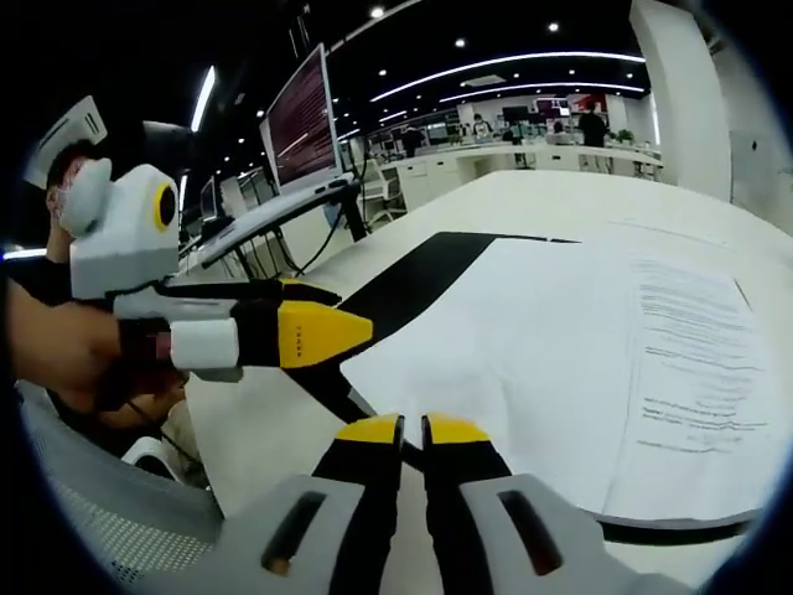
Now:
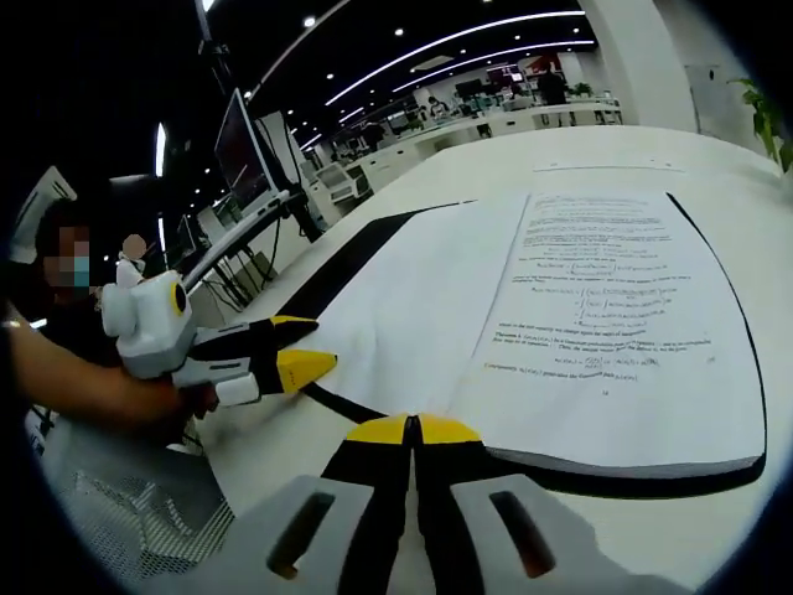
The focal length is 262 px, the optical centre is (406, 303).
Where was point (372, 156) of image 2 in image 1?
[409, 162]
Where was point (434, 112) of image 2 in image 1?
[476, 130]
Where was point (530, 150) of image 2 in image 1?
[597, 196]
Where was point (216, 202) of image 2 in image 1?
[242, 174]
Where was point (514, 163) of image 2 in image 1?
[586, 206]
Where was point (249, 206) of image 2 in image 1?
[295, 182]
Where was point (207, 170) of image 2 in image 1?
[241, 140]
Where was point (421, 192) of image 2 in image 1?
[491, 214]
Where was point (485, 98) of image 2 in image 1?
[527, 126]
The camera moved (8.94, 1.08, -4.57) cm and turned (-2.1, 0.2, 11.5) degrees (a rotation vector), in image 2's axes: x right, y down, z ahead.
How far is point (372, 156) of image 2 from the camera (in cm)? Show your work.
Same point in image 1: (409, 162)
Lens distortion: too large to triangulate
Estimated depth: about 259.6 cm
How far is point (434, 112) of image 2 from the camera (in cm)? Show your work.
Same point in image 1: (476, 130)
Lens distortion: too large to triangulate
Estimated depth: about 460.2 cm
